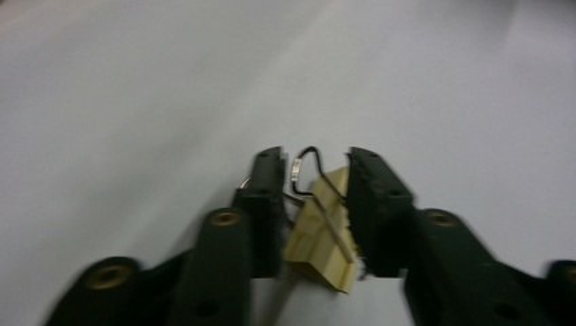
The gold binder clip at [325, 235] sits 11cm from the camera.
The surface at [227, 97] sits 15cm from the camera.
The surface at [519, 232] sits 15cm from the camera.
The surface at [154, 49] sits 16cm from the camera.
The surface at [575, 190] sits 17cm from the camera.
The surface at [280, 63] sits 17cm from the camera.
